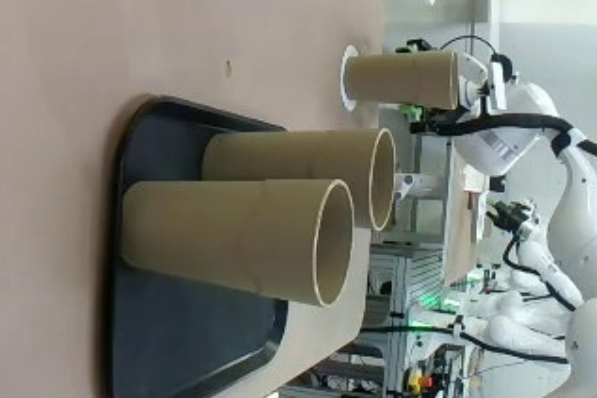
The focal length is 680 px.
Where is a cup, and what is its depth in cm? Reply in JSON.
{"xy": [275, 238], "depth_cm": 42.7}
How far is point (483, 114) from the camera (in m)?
1.064
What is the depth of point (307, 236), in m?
0.419
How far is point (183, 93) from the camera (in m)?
0.562
